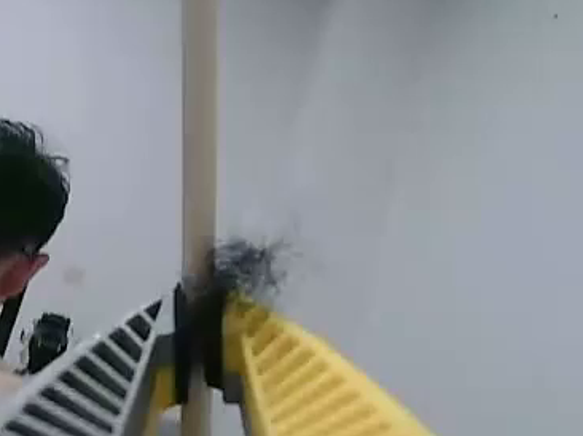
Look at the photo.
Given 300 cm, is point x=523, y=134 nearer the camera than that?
Yes.
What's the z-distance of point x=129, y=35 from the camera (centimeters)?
226.9 cm from the camera.
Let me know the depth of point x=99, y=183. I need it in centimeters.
Depth: 216.6 cm.
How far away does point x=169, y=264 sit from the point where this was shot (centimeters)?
Estimated at 215.5 cm.
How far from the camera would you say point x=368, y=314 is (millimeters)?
Point x=368, y=314 sits about 1948 mm away.
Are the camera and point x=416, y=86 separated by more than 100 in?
No.
